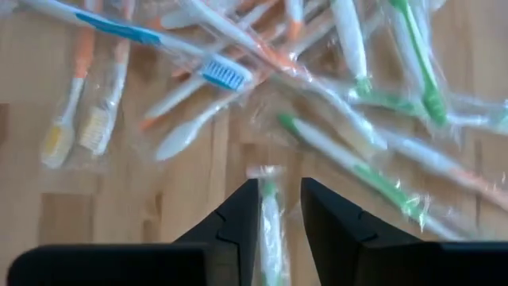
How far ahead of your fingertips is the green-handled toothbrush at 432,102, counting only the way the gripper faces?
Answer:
0.066 m
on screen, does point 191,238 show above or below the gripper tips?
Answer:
Below
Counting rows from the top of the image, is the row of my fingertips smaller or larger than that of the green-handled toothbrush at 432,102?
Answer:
Larger
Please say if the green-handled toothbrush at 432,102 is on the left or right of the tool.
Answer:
Right
